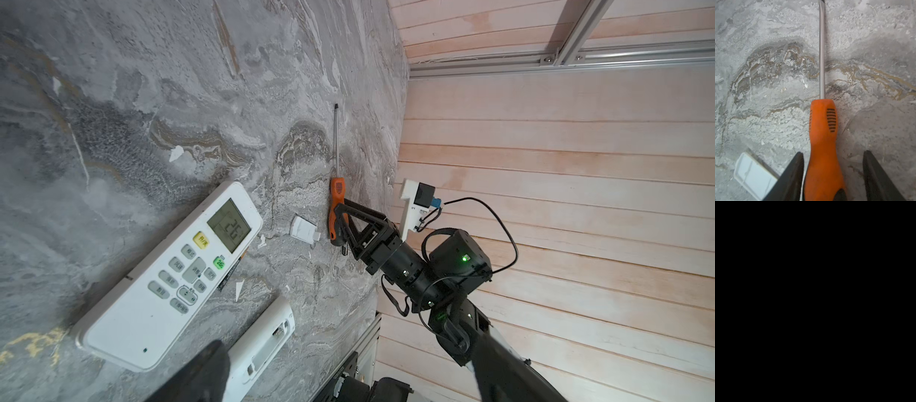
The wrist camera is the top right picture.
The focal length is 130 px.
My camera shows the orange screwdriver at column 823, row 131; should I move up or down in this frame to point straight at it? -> up
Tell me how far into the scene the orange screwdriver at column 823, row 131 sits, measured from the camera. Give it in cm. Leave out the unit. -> 9.0
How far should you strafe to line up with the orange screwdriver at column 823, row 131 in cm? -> 0.6 left
